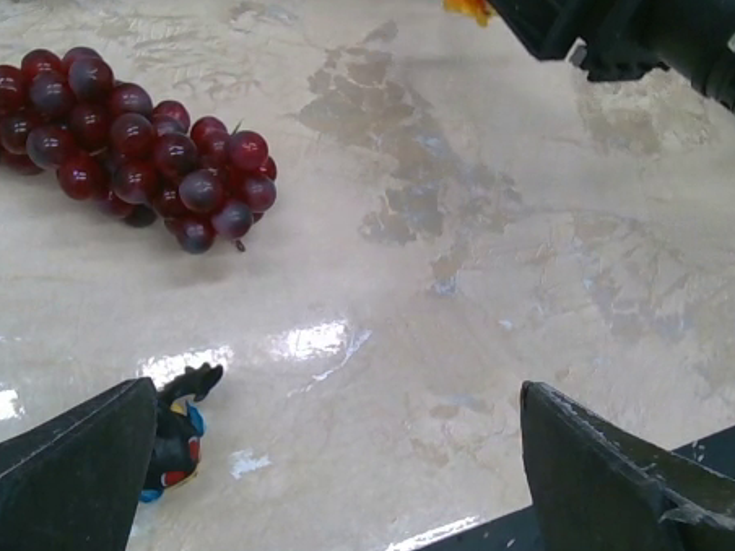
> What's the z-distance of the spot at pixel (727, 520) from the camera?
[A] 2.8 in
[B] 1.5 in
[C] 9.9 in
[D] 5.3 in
A
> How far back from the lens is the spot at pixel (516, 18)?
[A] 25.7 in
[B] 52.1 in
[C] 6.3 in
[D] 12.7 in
D
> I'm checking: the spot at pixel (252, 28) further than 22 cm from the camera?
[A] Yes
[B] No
A
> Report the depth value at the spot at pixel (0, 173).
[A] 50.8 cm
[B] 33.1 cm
B
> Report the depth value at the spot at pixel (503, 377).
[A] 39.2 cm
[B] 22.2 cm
A
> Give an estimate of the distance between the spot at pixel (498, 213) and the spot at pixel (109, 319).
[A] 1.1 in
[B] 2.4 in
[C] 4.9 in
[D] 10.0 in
D
